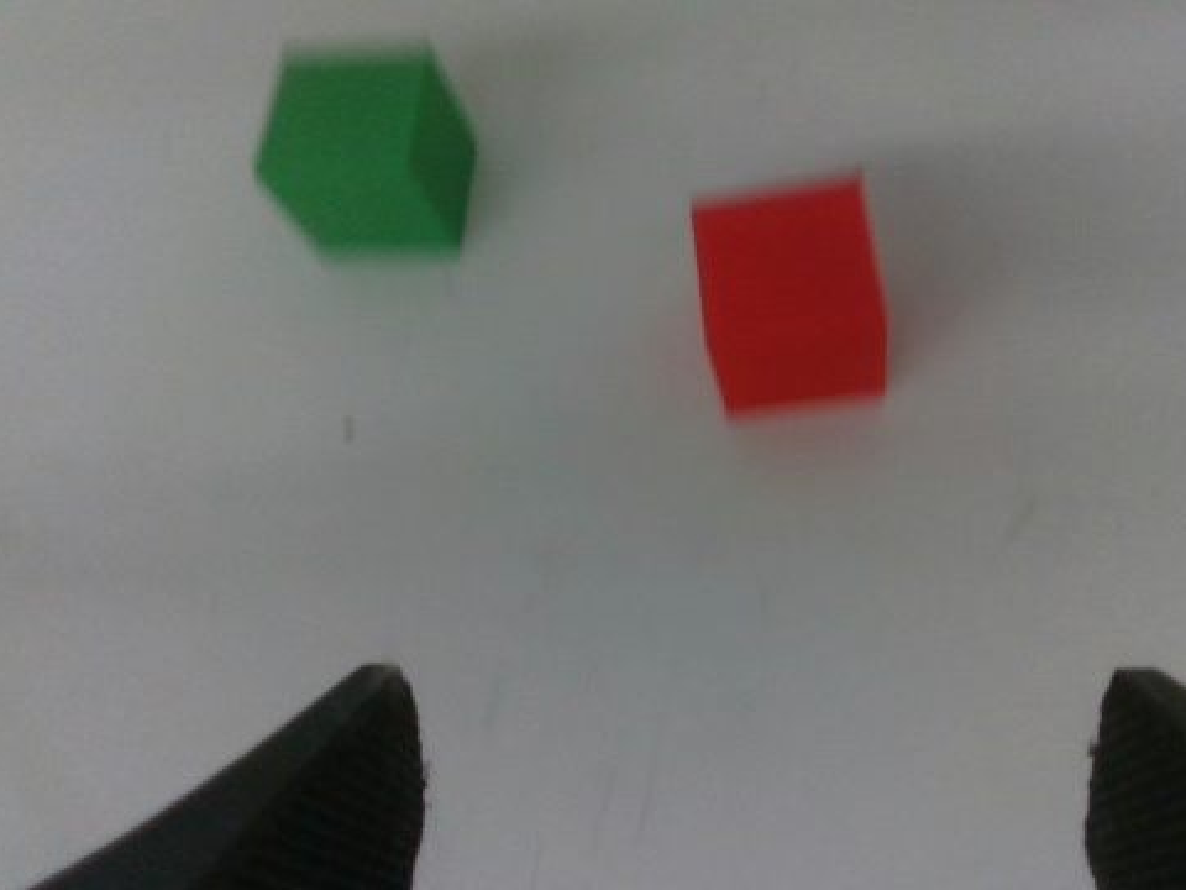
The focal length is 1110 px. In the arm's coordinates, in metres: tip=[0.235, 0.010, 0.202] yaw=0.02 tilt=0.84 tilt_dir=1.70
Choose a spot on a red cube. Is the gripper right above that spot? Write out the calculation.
Red cube: pixel (789, 297)
Where the gripper would land: below the image
Gap right in the image ≈ 0.004 m
Gap up in the image ≈ 0.148 m
Image right, in the arm's axes = (cos(yaw), sin(yaw)) = (cos(0.02), sin(0.02)) = (1.000, 0.020)
Image up, in the arm's axes = (-sin(yaw), cos(yaw)) = (-0.020, 1.000)
Move = gap right × image right + gap up × image up = 0.004 × (1.000, 0.020) + 0.148 × (-0.020, 1.000) = (0.001, 0.148) m
Goal = tip + move = (0.235, 0.010) + (0.001, 0.148) = (0.236, 0.158) m
Length of the move = √(0.001² + 0.148²) = 0.148 m
Lined up (within 0.02 m)? 0.148 ≥ 0.02, so no
